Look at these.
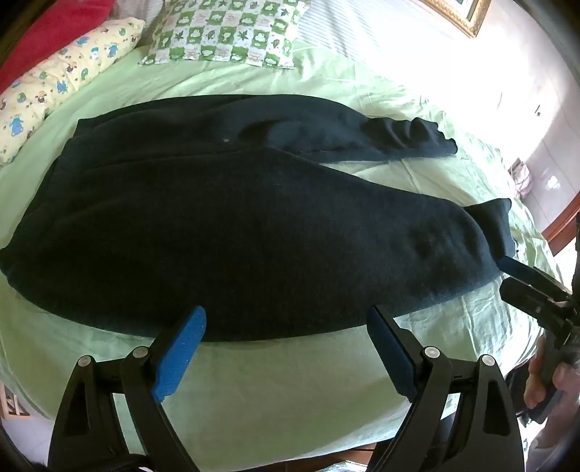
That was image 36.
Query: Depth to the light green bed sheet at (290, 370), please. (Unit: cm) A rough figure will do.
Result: 13
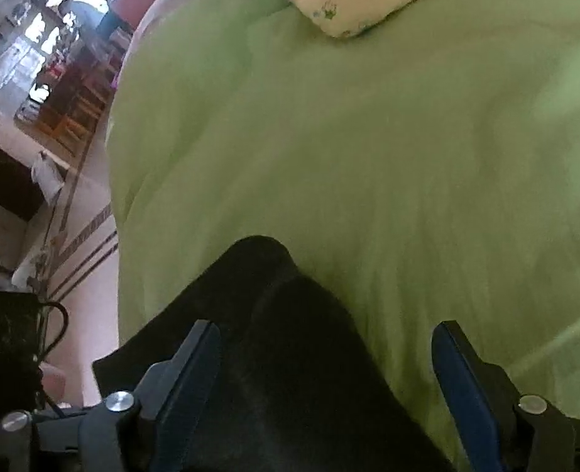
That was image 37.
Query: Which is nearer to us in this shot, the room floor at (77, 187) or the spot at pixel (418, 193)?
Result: spot at pixel (418, 193)
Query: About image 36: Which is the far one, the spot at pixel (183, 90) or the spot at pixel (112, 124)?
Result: spot at pixel (183, 90)
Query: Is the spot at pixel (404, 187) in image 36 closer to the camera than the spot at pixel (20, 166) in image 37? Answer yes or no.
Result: Yes.
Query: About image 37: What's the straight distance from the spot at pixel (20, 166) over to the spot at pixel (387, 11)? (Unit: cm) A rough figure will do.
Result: 454
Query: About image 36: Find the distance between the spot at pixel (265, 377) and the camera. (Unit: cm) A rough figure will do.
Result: 12
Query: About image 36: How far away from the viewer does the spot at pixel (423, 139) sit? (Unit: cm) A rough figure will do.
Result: 31
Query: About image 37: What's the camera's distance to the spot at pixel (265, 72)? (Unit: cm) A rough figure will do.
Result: 26
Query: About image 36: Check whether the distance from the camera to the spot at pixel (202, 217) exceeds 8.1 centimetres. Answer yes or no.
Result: Yes.
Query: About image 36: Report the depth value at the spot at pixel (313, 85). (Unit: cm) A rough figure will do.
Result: 37
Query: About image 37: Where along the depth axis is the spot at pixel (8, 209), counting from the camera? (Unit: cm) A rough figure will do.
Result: 361
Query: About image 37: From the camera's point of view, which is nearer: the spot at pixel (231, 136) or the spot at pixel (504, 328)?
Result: spot at pixel (504, 328)
